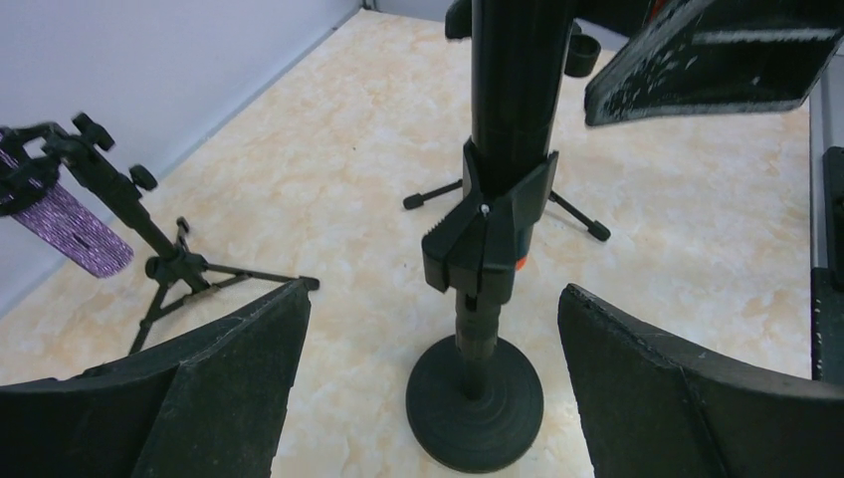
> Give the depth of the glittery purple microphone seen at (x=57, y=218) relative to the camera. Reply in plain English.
Approximately 33.0 cm.
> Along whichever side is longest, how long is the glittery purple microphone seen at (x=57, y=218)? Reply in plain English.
It's 8.5 cm long.
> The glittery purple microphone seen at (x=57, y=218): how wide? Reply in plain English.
roughly 3.9 cm
